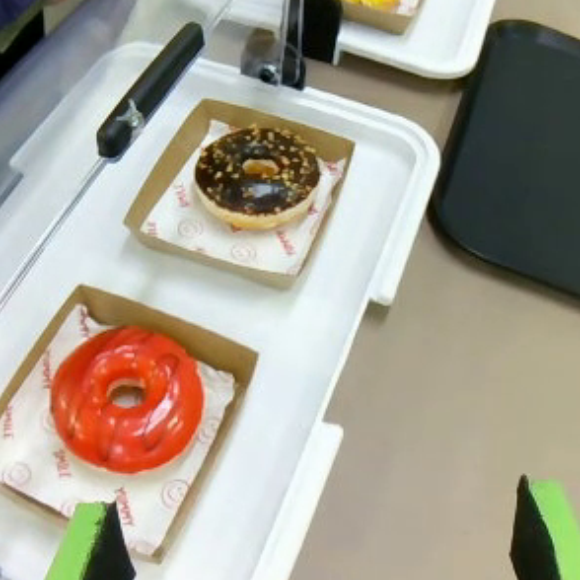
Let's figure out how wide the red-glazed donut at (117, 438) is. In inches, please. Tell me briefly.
Around 3.5 inches across.
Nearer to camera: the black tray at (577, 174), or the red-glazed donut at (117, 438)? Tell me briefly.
The red-glazed donut is closer to the camera.
